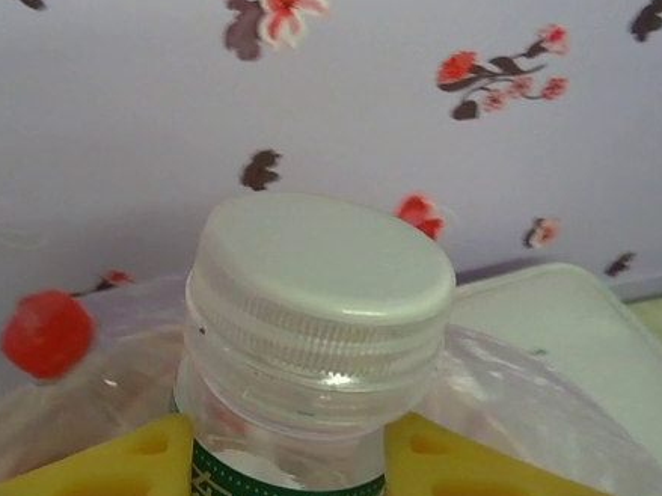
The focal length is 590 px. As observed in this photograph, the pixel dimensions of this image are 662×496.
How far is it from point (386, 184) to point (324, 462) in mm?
457

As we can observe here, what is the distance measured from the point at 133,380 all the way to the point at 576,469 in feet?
0.58

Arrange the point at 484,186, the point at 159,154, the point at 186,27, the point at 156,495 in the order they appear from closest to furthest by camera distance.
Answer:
the point at 156,495 → the point at 186,27 → the point at 159,154 → the point at 484,186

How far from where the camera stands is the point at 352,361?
74mm

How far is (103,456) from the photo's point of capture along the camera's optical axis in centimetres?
7.4

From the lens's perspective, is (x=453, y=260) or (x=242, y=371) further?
(x=453, y=260)

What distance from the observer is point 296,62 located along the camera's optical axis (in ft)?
1.38

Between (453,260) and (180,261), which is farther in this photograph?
(453,260)

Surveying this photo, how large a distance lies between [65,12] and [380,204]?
0.30 m

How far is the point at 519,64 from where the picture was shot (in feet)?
1.56

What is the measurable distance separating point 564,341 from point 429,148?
209 millimetres

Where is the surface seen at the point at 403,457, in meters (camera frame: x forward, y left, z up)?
(0.077, -0.009, -0.026)

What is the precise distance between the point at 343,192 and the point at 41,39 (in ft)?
0.87

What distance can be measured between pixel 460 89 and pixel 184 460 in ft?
1.47

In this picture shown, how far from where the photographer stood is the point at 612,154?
580 mm

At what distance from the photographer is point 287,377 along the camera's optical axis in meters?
0.07

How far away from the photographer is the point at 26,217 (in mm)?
440

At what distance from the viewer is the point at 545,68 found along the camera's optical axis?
1.599ft

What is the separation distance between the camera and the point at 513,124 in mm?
519

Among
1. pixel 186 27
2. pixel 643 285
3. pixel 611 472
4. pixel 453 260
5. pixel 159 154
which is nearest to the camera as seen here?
pixel 611 472

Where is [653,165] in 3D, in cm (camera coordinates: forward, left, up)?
(60.7, -31.7, 8.2)

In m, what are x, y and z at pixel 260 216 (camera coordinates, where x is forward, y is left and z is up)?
(0.090, 0.011, 0.005)

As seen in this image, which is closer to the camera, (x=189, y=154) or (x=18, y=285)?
(x=189, y=154)
